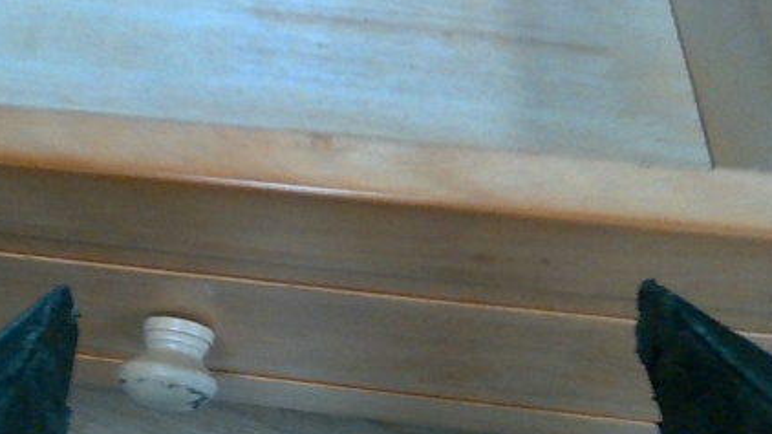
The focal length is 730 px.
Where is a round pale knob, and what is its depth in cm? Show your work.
Location: (167, 379)
Endpoints: (168, 317), (168, 411)
Apparent size = 411 − 317 = 94 px
Physical size ≈ 2.3 cm
Depth = focal length × physical size ÷ apparent size = 730 × 2.3 ÷ 94 = 17.9 cm
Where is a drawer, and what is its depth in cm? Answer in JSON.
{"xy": [359, 22], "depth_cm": 30.2}
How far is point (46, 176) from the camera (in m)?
0.139
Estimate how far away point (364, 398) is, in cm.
22.2
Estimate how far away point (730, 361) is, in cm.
7.9
